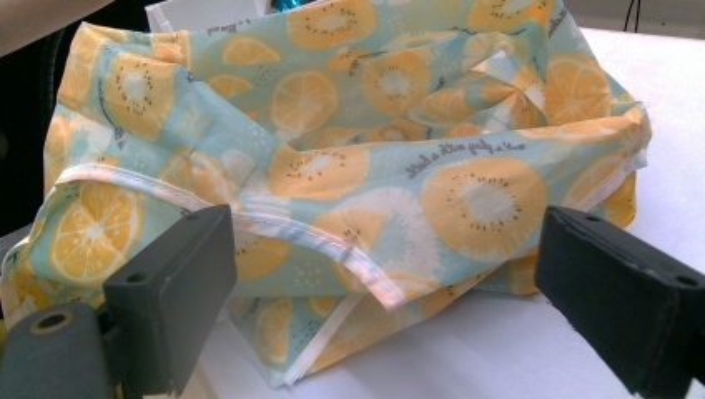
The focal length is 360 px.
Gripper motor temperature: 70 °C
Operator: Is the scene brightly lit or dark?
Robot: Brightly lit
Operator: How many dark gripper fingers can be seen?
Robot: Two
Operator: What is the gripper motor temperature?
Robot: 70 °C
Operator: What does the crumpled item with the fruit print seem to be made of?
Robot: Thin fabric
Operator: What is the depth value of the cloth located at column 374, row 150 in cm? Digits only.
Robot: 16.2
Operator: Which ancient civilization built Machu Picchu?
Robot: The Inca
